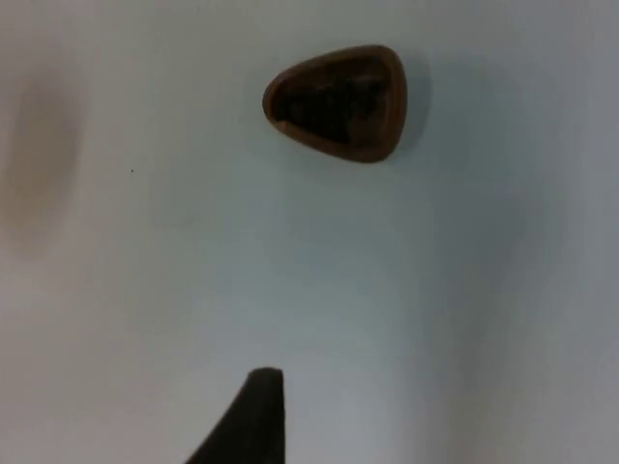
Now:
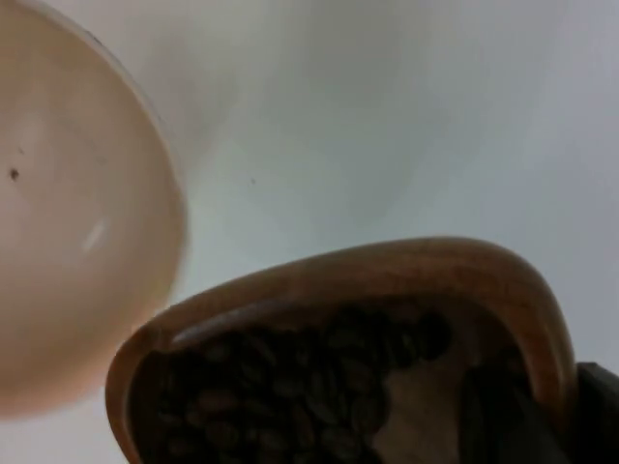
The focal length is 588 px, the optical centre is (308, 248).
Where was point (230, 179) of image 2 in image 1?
[100, 168]
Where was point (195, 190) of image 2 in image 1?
[76, 185]
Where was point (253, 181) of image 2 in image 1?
[118, 165]
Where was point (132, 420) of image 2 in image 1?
moved
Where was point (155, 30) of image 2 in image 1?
[20, 74]
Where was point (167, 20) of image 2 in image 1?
[27, 64]
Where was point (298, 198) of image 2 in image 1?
[157, 169]
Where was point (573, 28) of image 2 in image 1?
out of view
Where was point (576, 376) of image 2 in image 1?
on the gripper
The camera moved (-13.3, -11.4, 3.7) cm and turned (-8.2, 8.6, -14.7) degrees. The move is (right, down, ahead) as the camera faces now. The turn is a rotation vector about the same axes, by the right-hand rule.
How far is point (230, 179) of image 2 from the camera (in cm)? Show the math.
Match in image 1: (100, 168)
Lens distortion: small
Without the rotation = (100, 168) rotated by (8.2, -8.6, 14.7) degrees = (27, 4)
Disparity in x = 27 − 230 = -203 px
Pixels from centre = 27 − 308 = -281 px
Depth = (focal length × move right − pixels from centre × move ahead) / disparity = (588 × (-13.3) − (-281) × 3.7) / (-203) = (-7820.4 − (-1039.7)) / (-203) = -6780.7 / (-203) = 33.4 cm
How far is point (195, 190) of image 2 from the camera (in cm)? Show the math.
Match in image 1: (76, 185)
Lens distortion: small
Without the rotation = (76, 185) rotated by (8.2, -8.6, 14.7) degrees = (-4, 15)
Disparity in x = -4 − 195 = -199 px
Pixels from centre = -4 − 308 = -312 px
Depth = (focal length × move right − pixels from centre × move ahead) / disparity = (588 × (-13.3) − (-312) × 3.7) / (-199) = (-7820.4 − (-1154.4)) / (-199) = -6666 / (-199) = 33.5 cm
